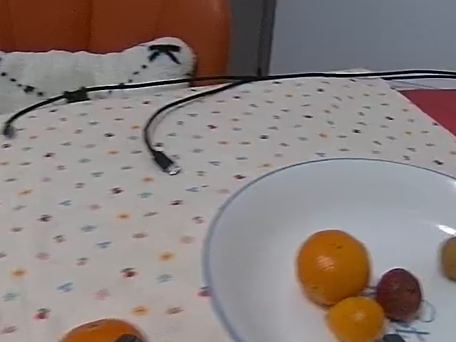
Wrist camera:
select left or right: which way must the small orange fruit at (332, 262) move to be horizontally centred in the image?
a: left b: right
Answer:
a
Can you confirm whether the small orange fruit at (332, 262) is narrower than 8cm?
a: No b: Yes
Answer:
b
